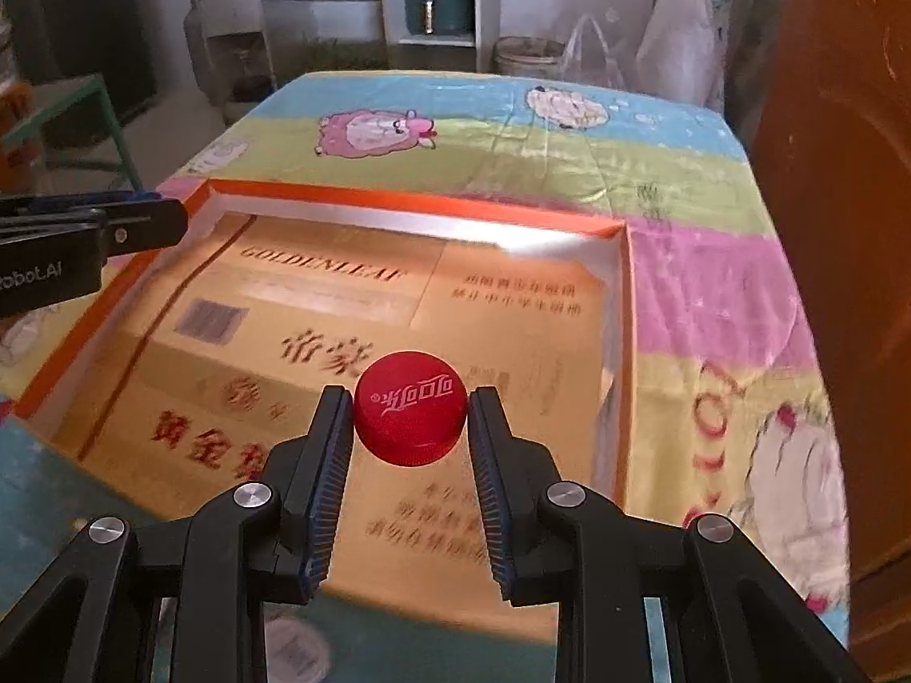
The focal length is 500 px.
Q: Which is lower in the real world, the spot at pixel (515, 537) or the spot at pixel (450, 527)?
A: the spot at pixel (450, 527)
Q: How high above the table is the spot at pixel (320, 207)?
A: 0.7 inches
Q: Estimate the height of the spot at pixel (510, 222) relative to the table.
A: 0.9 inches
